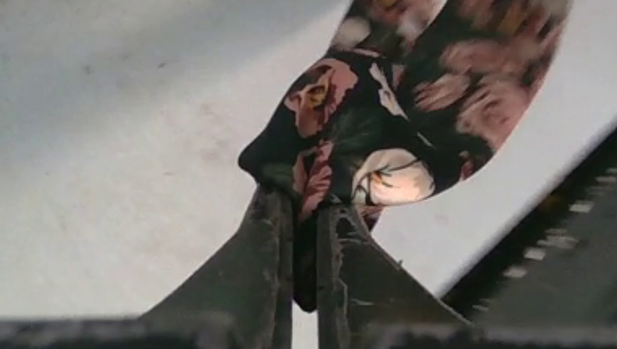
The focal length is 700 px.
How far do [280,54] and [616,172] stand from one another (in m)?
0.18

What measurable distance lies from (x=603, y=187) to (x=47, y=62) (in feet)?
0.82

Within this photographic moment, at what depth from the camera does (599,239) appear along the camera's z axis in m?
0.33

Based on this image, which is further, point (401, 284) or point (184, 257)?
point (184, 257)

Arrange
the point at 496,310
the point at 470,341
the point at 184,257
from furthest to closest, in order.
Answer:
the point at 496,310
the point at 184,257
the point at 470,341

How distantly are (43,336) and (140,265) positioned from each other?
0.23 meters

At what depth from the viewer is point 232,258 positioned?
0.10 meters

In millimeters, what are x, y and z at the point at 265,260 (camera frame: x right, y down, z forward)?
(-6, 12, 98)

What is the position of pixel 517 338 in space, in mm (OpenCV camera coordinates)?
(10, 8, 35)

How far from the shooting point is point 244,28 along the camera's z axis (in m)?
0.26

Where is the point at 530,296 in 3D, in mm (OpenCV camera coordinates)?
(100, 54, 317)

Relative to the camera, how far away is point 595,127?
0.33 m

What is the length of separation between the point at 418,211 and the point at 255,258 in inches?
8.09

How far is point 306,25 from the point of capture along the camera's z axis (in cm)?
27.2

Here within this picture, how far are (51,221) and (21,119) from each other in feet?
0.12

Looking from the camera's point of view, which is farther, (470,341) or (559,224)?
(559,224)

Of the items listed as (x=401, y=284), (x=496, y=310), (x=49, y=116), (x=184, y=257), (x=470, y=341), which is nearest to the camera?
(x=470, y=341)

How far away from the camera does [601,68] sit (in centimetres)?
32.9

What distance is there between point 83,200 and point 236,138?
0.193 feet

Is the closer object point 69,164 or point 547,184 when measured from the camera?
point 69,164

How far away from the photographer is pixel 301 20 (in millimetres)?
271

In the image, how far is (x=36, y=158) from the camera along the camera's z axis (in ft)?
0.79

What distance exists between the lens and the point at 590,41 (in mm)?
326
